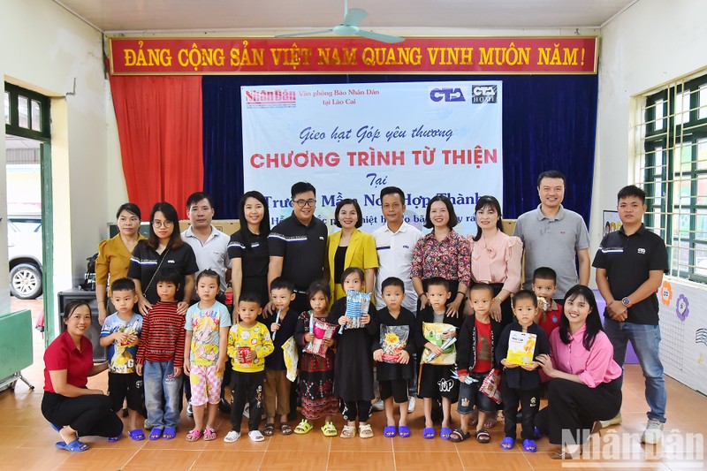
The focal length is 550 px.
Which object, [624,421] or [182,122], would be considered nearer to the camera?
[624,421]

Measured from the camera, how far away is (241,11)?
5.24 meters

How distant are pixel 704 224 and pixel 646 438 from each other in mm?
1994

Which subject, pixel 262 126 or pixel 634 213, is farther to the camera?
pixel 262 126

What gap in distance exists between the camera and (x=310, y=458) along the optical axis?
2.96 m

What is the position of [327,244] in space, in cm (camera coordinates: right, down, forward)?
(-17, 6, 357)

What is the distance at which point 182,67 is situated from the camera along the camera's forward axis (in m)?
5.74

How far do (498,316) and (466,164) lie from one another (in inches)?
109

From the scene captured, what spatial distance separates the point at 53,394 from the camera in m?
3.12

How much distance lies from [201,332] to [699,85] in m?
4.16

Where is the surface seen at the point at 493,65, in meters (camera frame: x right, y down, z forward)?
(1.46, -1.77, 5.69)

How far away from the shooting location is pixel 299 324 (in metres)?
3.23

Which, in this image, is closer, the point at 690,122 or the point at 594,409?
the point at 594,409

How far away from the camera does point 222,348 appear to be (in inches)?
125

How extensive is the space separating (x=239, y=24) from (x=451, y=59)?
2.22 m

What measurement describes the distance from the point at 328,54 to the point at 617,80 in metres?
2.91

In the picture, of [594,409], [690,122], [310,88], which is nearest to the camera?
[594,409]

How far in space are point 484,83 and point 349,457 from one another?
13.6ft

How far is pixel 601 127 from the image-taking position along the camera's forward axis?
5750 millimetres

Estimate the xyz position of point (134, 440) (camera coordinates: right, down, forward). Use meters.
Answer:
(-1.29, 1.20, 3.21)

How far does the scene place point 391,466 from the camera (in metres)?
2.85

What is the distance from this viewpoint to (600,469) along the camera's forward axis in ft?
9.21

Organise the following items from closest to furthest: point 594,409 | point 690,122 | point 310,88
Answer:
1. point 594,409
2. point 690,122
3. point 310,88
